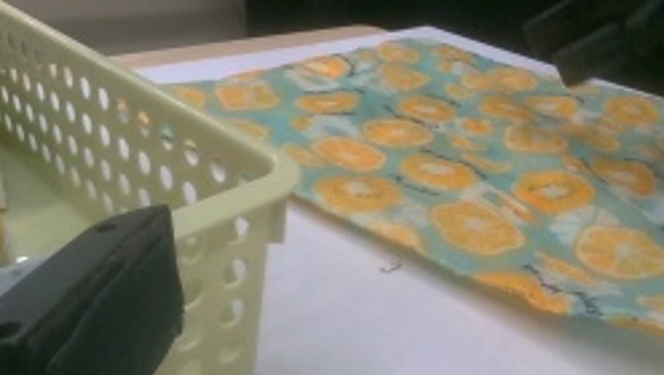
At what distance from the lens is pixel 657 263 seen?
286mm

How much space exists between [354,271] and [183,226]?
5.53 inches

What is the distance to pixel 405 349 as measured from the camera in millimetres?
226

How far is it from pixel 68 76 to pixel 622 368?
260mm

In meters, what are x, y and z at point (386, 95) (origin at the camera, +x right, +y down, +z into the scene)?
(0.045, -0.074, 0.464)

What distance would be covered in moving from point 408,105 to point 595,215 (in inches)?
6.73

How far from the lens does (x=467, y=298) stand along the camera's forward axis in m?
0.257

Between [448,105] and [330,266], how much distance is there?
0.229 metres

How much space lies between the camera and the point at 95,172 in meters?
0.258

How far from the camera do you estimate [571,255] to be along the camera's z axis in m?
0.290

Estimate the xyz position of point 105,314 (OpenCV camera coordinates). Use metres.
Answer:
(-0.027, 0.015, 0.073)

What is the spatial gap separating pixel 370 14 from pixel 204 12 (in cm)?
58.6

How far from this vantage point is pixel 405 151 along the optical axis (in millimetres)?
377

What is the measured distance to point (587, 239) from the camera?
0.303 m

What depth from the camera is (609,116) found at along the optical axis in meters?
0.462

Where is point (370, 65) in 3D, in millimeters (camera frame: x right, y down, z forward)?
(36, -109, 522)

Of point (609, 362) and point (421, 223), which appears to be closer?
point (609, 362)

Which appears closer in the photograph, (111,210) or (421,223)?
(111,210)

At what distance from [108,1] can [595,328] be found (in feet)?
5.327

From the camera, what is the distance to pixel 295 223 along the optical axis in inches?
11.78

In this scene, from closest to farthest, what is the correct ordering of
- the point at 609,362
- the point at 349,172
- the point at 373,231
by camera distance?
1. the point at 609,362
2. the point at 373,231
3. the point at 349,172

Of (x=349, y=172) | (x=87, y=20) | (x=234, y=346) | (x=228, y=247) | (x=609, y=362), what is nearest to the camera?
(x=228, y=247)

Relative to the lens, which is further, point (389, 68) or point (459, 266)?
point (389, 68)
